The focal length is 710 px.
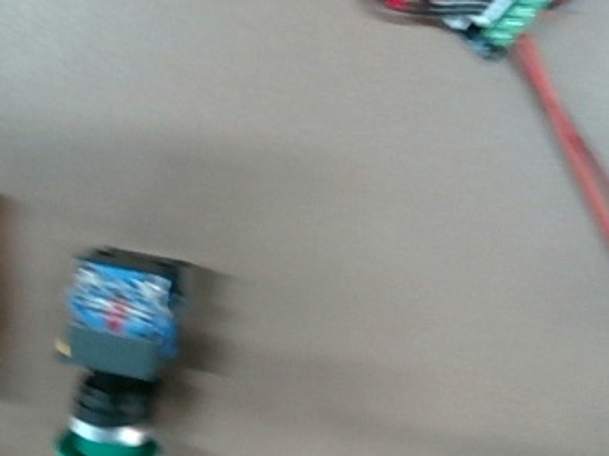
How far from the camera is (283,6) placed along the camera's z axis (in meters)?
0.25

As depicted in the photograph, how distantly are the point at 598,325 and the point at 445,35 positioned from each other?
11.5 cm

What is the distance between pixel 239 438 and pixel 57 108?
0.14 m

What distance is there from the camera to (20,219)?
271mm

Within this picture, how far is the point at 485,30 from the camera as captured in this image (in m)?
0.23

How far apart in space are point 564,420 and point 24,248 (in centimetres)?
21.4

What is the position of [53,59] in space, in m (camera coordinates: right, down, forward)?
(-0.093, -0.062, 0.260)

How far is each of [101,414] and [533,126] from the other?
181 millimetres

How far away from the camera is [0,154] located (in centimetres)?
26.8

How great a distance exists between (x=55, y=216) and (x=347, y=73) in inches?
4.83

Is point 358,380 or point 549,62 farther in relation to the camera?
point 358,380

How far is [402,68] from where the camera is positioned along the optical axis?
0.25 m

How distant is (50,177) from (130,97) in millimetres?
45

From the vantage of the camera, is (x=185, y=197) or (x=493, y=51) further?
(x=185, y=197)

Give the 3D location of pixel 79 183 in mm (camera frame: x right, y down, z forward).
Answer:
(-85, -17, 266)

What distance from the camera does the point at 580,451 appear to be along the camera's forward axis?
258 millimetres

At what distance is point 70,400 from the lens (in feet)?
0.92

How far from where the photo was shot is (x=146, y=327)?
0.24 m

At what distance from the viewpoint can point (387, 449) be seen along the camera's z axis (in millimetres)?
267

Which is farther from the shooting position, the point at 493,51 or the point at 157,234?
the point at 157,234

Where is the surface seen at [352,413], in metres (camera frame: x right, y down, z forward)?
(0.018, 0.070, 0.266)
